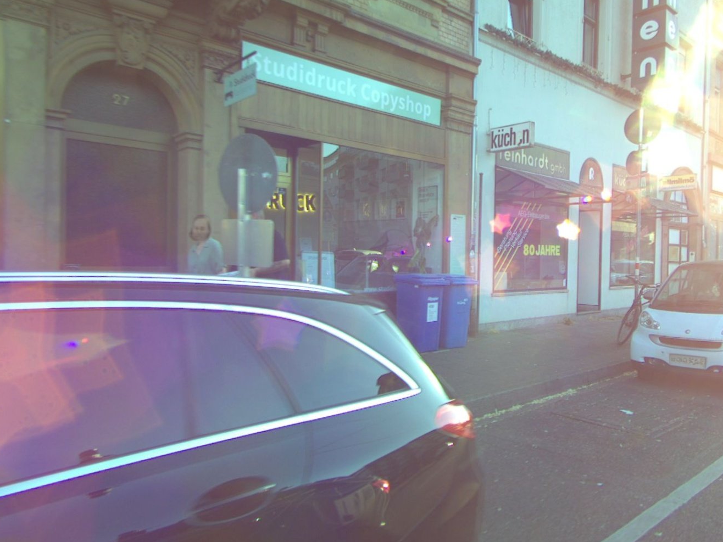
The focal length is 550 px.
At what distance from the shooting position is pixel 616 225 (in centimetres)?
1539

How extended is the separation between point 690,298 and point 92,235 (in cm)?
819

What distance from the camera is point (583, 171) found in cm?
1299

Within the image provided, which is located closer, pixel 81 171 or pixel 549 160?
pixel 81 171

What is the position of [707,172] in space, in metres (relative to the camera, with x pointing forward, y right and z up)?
(16.98, 10.63, 2.93)

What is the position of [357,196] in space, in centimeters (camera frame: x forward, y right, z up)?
(1131, -8, 148)

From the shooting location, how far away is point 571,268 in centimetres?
1171

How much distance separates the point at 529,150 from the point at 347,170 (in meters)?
3.69

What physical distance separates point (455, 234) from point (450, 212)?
15.3 inches

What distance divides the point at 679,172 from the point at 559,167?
5453 mm

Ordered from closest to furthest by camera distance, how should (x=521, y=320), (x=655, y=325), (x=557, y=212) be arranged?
(x=655, y=325), (x=521, y=320), (x=557, y=212)

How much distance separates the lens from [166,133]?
243 inches

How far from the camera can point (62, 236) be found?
5580 millimetres

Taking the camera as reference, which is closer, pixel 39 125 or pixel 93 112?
pixel 39 125

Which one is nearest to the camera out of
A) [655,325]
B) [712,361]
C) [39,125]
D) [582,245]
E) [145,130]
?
[39,125]

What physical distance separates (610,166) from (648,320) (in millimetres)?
6636

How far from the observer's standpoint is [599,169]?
12752 millimetres

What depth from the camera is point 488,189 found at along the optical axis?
977cm

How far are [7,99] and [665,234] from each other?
606 inches

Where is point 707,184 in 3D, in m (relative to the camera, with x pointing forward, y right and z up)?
(16.99, 10.64, 2.57)

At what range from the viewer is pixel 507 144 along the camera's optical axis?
30.9ft

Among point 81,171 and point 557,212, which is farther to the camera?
point 557,212

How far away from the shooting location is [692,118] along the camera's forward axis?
1585 centimetres
